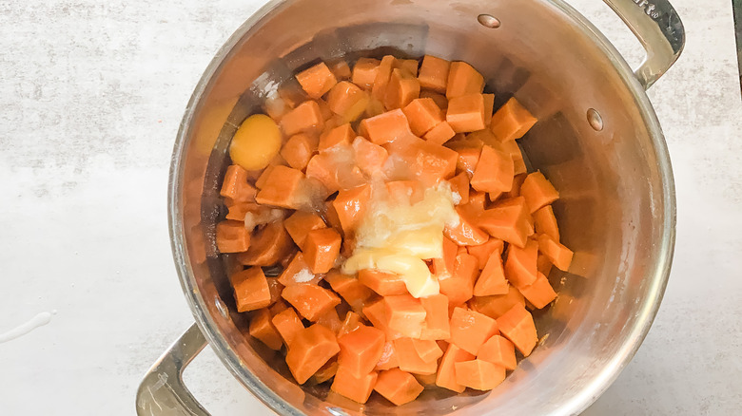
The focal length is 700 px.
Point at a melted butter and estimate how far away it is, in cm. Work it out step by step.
Location: (404, 236)
Opposite edges: (352, 273), (447, 183)
Size in pixels = sqrt((447 - 352)^2 + (273 - 183)^2) = 131 px
True size ≈ 8.0 cm
Distance from the camera = focal length * true size / size in pixels = 700 * 8.0 / 131 = 42.7 cm
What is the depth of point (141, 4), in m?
0.499
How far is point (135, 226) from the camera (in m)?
0.488
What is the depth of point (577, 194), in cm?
44.2
